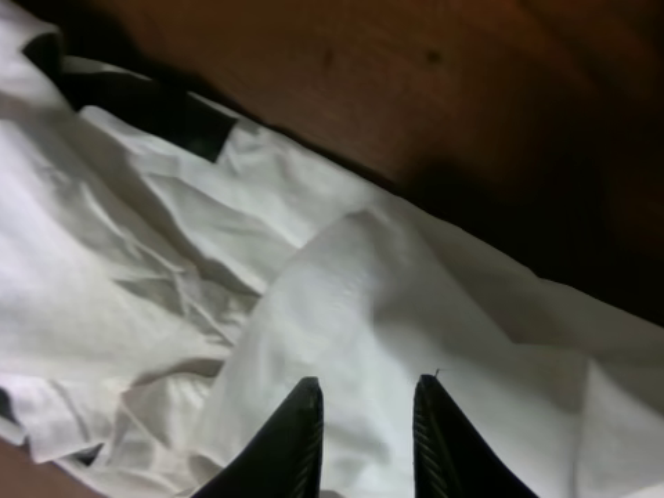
nearer the camera, the spot at 423,465 or the spot at 595,336: The spot at 423,465
nearer the camera, the spot at 591,170 or the spot at 78,50: The spot at 591,170
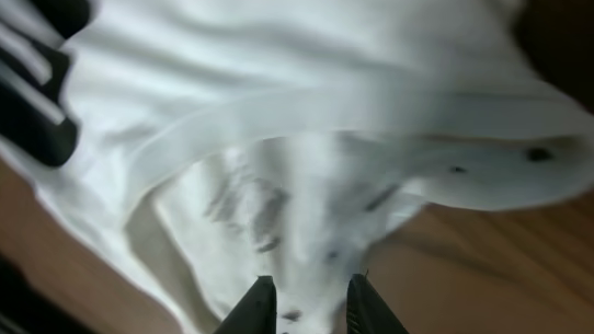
nearer the camera, the spot at 457,91 or the spot at 198,118: The spot at 457,91
